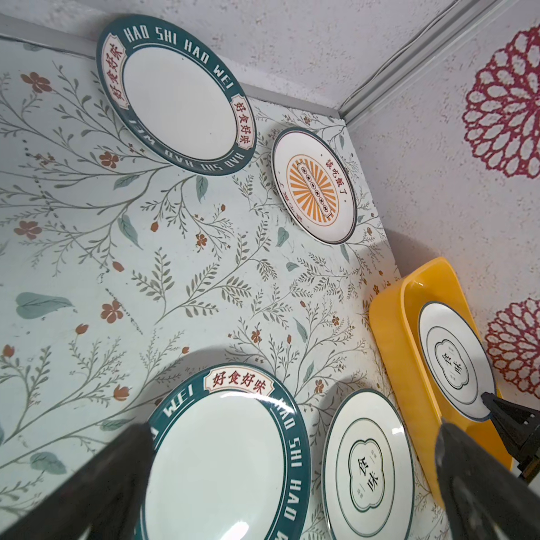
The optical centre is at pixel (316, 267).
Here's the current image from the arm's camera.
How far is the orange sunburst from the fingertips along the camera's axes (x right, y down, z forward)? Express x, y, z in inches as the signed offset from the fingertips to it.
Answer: (1.3, -6.5, 14.8)
